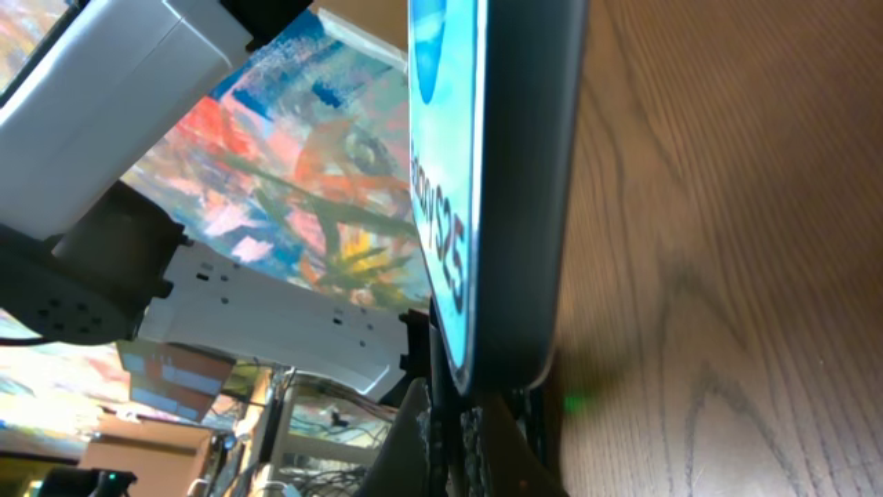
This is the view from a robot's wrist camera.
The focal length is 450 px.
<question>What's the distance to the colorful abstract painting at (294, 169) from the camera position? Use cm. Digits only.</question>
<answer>102</answer>
